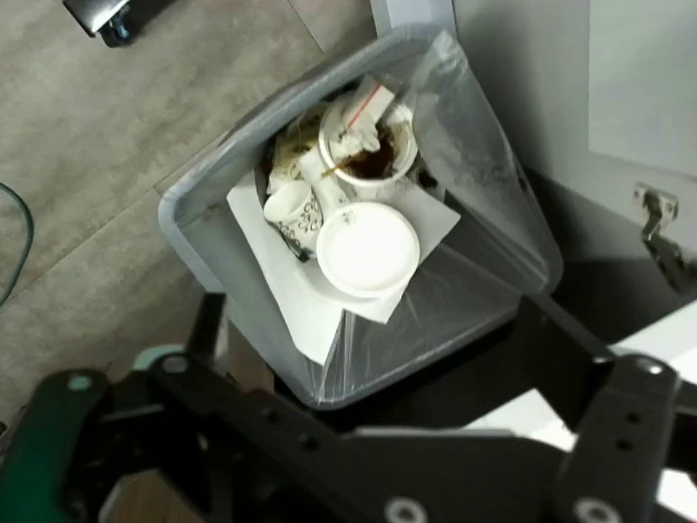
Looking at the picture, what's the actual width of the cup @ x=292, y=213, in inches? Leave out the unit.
3.9
